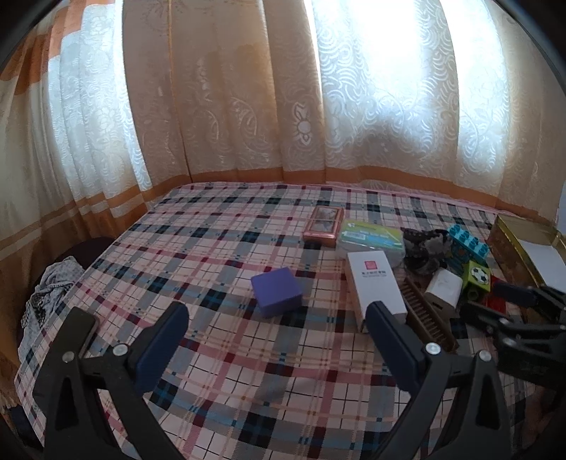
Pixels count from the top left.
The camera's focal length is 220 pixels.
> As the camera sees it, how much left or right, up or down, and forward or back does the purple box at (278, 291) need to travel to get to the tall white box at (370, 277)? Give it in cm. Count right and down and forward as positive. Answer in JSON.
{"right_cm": 8.2, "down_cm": -1.2, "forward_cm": -1.0}
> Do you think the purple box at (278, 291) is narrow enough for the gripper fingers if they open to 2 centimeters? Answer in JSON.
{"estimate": false}
